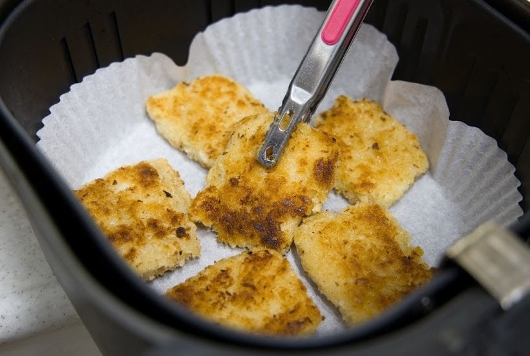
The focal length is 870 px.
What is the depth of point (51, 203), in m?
0.271
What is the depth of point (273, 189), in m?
0.349
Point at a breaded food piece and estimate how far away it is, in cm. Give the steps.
Position in the image: (251, 295)
Endpoints: (168, 290), (318, 309)
Size in the image = √((318 − 168)² + (309 − 290)²) = 151 px
Physical size ≈ 5.6 cm
Distance from the camera = focal length × physical size ÷ size in the image = 870 × 5.6 ÷ 151 = 32.3 cm
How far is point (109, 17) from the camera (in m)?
0.369
